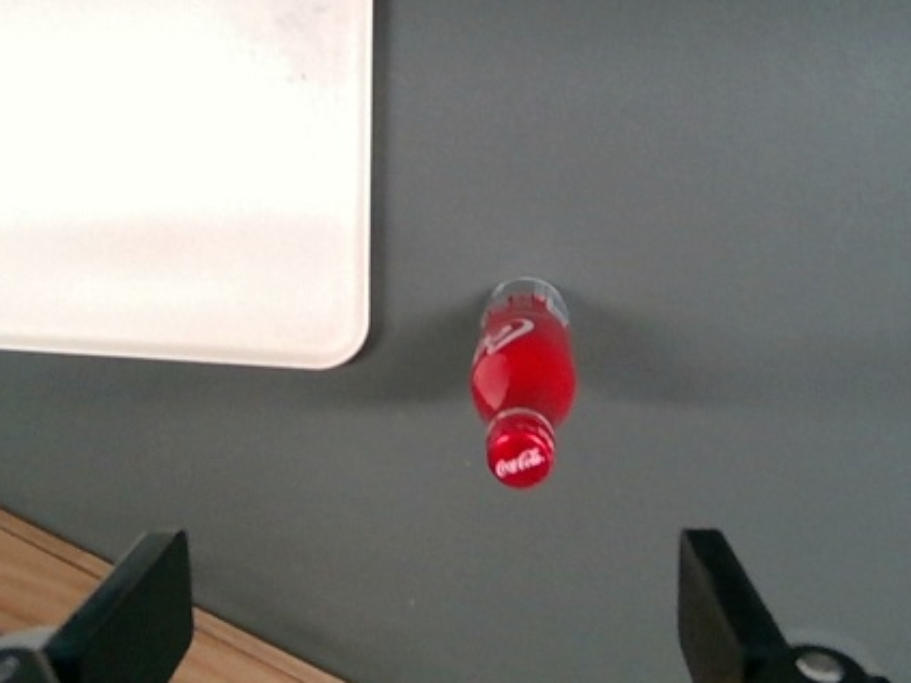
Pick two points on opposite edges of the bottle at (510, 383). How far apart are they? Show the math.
Actual size ~ 5.0 cm
Endpoints: (470, 383), (573, 383)
Size in the image = 573 - 470 = 103 px
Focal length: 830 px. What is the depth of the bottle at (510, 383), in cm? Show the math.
Distance = focal length * actual size / size in the image = 830 * 5.0 / 103 = 40.3 cm
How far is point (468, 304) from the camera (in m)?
0.509
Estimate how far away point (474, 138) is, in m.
0.484
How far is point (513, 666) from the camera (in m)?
0.569
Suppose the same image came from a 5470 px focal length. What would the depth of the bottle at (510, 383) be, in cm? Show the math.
Distance = focal length * actual size / size in the image = 5470 * 5.0 / 103 = 265.5 cm
